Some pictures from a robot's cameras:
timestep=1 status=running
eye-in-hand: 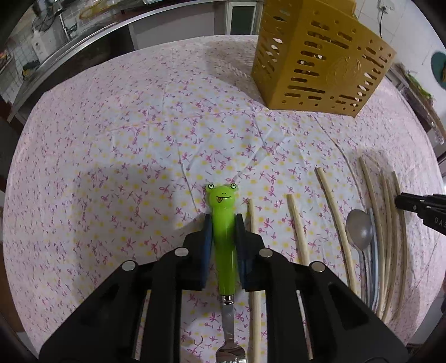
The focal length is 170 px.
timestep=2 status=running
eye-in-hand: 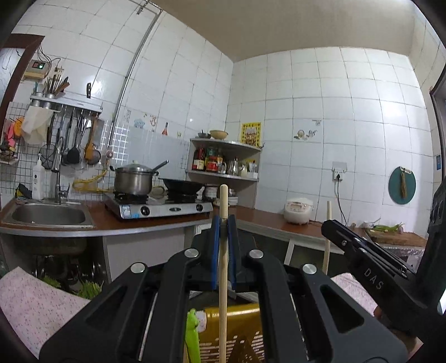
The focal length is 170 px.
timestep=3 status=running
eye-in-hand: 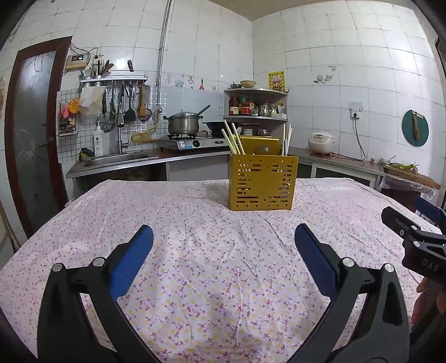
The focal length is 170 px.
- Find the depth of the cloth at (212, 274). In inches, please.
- Its depth is about 8.1 inches.
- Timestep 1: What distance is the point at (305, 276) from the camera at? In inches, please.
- It's roughly 2.4 inches from the lens.
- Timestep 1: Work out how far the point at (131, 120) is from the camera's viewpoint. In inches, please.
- It's roughly 6.0 inches from the lens.
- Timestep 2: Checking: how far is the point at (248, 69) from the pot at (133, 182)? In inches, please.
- Just about 80.9 inches.
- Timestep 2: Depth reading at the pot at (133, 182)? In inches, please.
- The camera is 35.2 inches from the pot at (133, 182).
